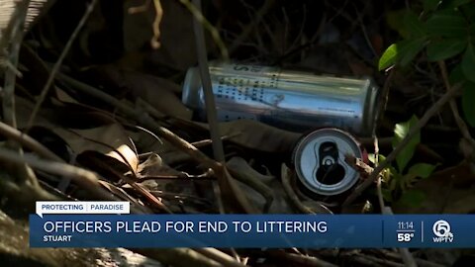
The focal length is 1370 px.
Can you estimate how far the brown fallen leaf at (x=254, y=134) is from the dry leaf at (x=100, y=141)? 13.8 cm
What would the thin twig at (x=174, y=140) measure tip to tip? 17.9 cm
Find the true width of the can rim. 5.3 cm
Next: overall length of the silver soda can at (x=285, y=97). 16.4 cm
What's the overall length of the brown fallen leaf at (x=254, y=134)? 9.5 cm
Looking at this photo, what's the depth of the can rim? 108.9 cm
